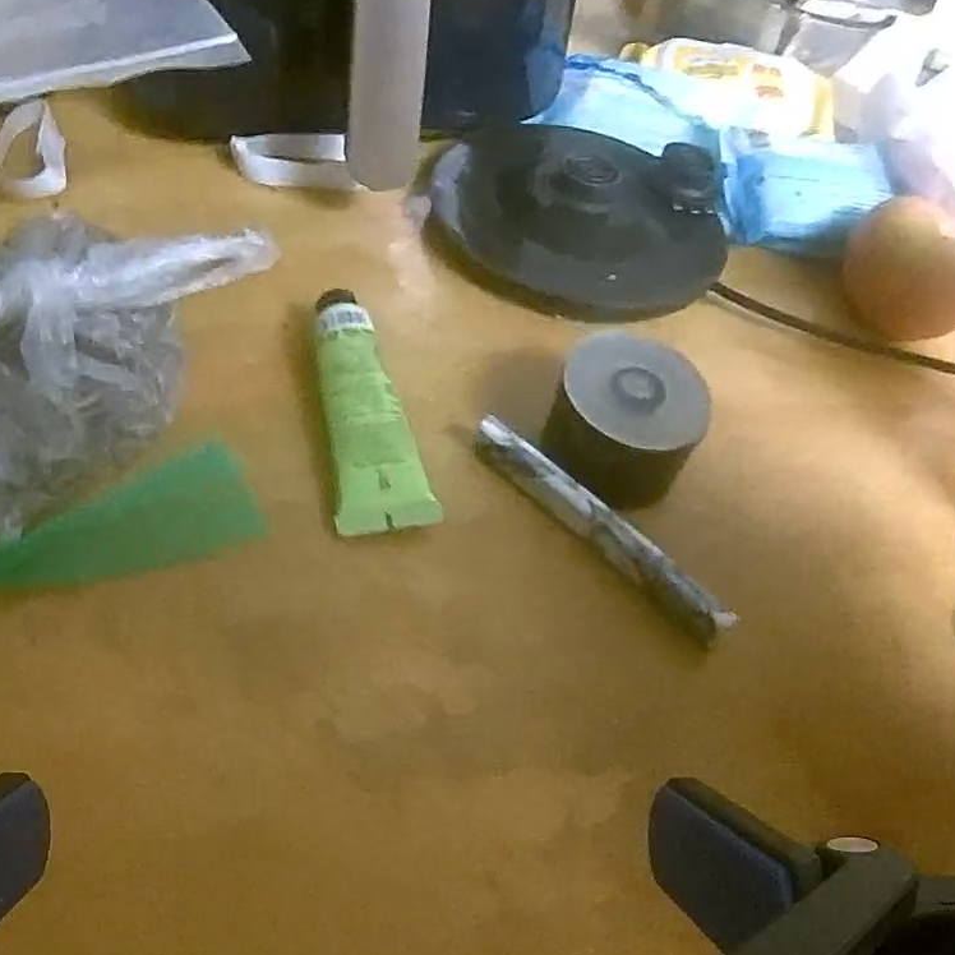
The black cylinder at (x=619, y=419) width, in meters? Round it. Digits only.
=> 0.05
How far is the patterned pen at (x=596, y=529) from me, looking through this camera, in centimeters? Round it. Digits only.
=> 31
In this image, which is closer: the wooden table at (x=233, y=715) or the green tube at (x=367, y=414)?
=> wooden table
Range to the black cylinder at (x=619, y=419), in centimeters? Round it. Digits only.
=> 31
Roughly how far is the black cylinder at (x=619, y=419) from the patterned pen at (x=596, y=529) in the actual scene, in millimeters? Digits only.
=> 38
